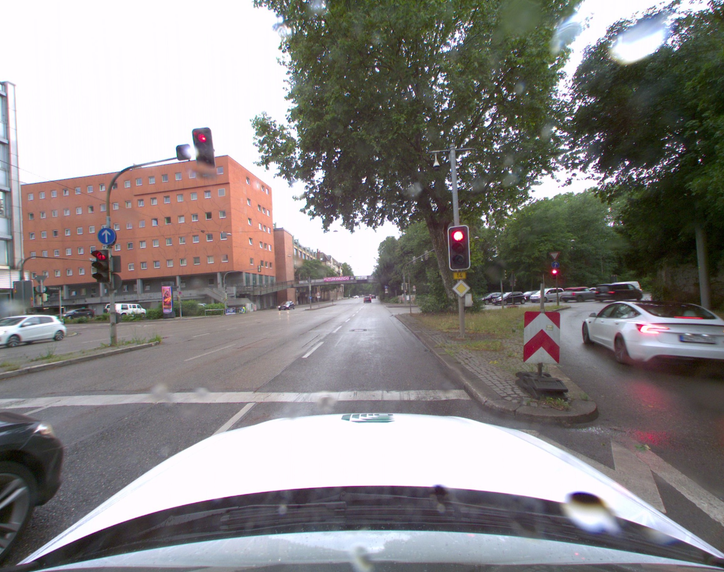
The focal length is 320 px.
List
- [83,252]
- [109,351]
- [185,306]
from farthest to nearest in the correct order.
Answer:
[83,252], [185,306], [109,351]

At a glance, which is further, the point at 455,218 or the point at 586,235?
the point at 586,235

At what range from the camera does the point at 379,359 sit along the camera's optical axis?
7556 mm

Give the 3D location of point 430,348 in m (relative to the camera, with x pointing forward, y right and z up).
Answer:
(8.61, 1.86, -1.69)

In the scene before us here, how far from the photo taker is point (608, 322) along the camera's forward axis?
26.3 feet

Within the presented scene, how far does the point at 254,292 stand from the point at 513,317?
48.0m

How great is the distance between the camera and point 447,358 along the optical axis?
277 inches

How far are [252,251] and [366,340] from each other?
190 feet

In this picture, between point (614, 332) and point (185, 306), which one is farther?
point (185, 306)

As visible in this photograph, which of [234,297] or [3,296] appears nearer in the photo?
[3,296]

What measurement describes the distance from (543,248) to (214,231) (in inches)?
2239

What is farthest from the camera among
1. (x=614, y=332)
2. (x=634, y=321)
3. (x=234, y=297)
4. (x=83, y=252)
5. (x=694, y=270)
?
(x=83, y=252)

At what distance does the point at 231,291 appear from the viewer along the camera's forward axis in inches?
2209

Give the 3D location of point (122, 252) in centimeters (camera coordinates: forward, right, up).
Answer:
(6031, -4544, 630)

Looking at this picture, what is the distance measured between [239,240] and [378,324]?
162 ft

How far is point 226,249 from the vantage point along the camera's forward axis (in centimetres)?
5672

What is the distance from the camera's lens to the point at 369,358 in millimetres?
7893

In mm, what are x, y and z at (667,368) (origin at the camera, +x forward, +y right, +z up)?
(6291, 6124, -1629)

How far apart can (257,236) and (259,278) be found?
8.62 metres

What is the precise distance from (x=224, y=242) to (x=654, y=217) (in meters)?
56.8

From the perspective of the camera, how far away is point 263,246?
68.5 m

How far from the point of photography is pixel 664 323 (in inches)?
244

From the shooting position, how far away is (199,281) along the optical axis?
200 feet
